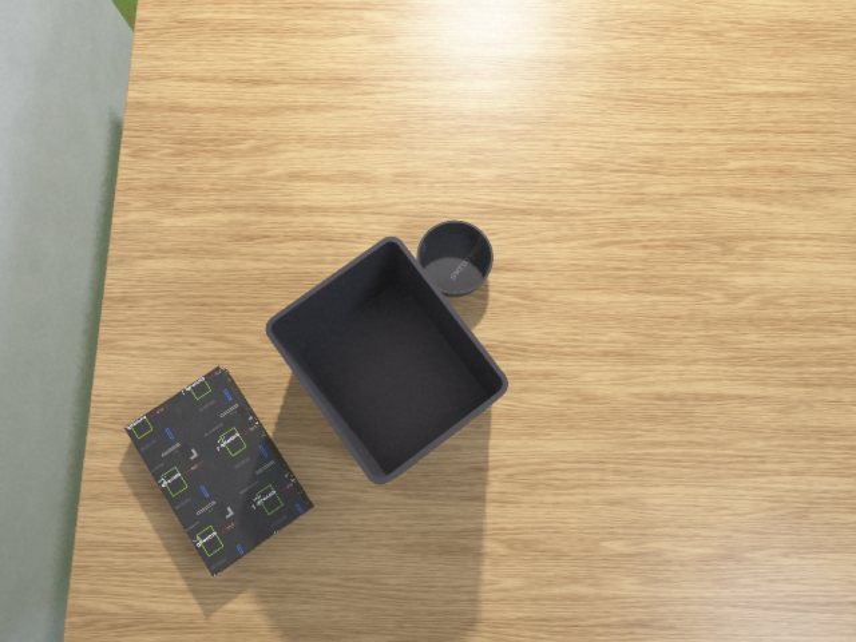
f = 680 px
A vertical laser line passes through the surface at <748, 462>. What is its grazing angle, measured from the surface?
90°
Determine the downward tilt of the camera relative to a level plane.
78°
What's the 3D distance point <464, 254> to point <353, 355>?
132 mm
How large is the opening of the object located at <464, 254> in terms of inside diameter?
62 mm
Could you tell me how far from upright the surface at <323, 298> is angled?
0°
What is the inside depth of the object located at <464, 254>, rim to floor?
23 mm
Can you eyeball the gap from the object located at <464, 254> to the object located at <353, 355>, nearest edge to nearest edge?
10 mm
